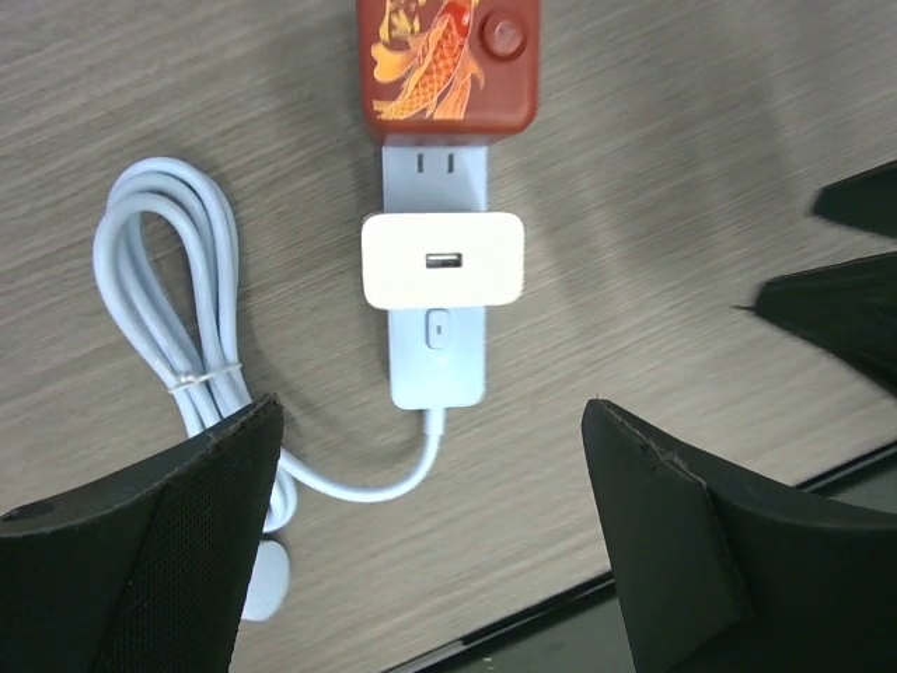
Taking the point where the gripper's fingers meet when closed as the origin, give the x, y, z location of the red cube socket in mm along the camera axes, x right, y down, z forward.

(4, -101, 17)

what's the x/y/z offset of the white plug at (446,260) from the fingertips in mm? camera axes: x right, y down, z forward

(2, -45, 36)

